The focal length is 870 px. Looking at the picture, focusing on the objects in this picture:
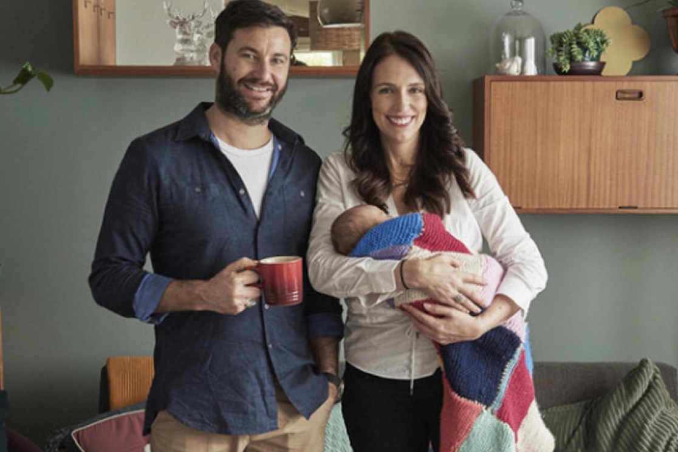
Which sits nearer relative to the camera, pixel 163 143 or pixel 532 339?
pixel 163 143

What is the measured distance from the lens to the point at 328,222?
76.3 inches

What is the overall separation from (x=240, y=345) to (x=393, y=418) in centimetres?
37

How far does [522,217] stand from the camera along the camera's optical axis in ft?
10.9

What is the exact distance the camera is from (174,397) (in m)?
1.84

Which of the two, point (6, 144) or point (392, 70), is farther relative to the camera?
point (6, 144)

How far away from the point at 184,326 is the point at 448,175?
0.67m

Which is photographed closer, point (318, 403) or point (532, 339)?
point (318, 403)

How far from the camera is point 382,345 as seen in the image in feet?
6.25

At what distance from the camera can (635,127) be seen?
9.88 feet

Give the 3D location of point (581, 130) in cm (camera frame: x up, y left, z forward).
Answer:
(33, -84, 301)

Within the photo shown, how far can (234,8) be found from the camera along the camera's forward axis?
1.91 metres

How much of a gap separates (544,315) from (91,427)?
1712 millimetres

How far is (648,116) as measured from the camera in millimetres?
3010

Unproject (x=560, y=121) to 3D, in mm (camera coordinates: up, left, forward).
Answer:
(362, -769, 3008)

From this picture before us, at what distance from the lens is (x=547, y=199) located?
3.04m

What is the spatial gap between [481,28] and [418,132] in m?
1.34

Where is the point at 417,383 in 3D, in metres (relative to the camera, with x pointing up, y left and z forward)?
(-0.34, -0.17, 1.89)

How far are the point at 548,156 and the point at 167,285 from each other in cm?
168

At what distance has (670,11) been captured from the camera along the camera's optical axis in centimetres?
307

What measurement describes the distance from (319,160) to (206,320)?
0.49m
